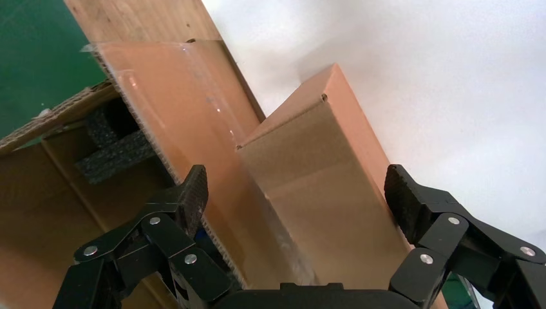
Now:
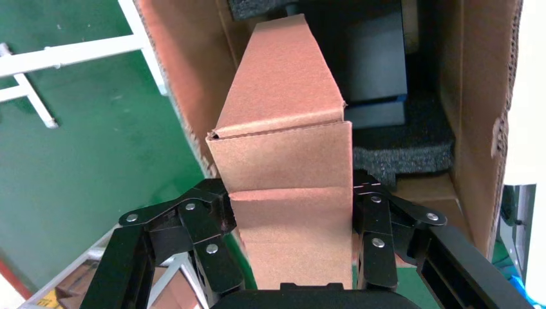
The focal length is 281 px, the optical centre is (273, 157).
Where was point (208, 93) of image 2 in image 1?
[50, 264]
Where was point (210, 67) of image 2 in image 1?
[51, 237]
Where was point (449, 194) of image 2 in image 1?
hidden
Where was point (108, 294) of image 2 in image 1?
on the gripper
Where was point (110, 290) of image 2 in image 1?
on the gripper
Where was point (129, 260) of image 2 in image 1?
on the gripper
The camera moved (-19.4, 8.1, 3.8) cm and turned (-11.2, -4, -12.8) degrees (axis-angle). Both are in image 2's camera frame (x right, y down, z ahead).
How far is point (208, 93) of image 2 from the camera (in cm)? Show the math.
In image 1: (50, 264)
Lens distortion: small
Without the rotation = (50, 264) rotated by (11.2, 4, 12.8) degrees = (77, 157)
Shift in x = 77 - 208 = -131 px
Pixels from centre = 77 - 273 = -196 px
Depth = (focal length · move right - pixels from centre · move ahead) / shift = (281 · (-19.4) - (-196) · 3.8) / (-131) = (-5451.4 - (-744.8)) / (-131) = -4706.6 / (-131) = 35.9 cm
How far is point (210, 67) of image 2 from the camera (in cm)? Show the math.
In image 1: (51, 237)
Lens distortion: small
Without the rotation = (51, 237) rotated by (11.2, 4, 12.8) degrees = (79, 133)
Shift in x = 79 - 210 = -131 px
Pixels from centre = 79 - 273 = -194 px
Depth = (focal length · move right - pixels from centre · move ahead) / shift = (281 · (-19.4) - (-194) · 3.8) / (-131) = (-5451.4 - (-737.2)) / (-131) = -4714.2 / (-131) = 36.0 cm
